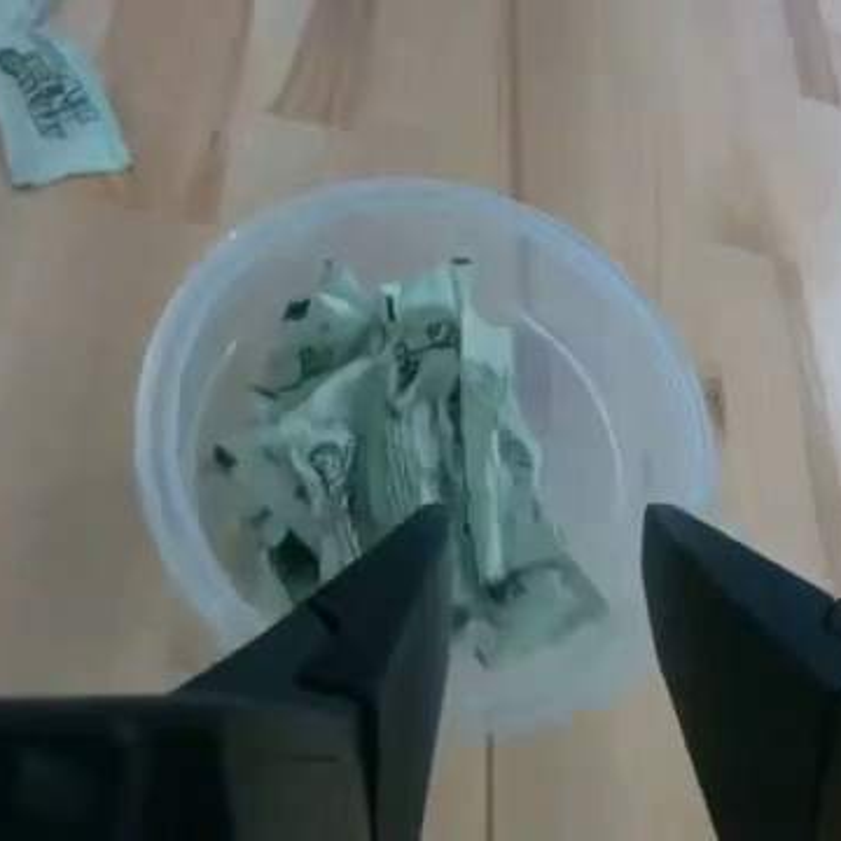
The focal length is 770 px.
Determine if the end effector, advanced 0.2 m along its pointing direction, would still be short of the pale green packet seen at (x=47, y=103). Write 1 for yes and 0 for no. 0
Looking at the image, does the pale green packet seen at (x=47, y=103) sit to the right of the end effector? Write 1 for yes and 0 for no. 0
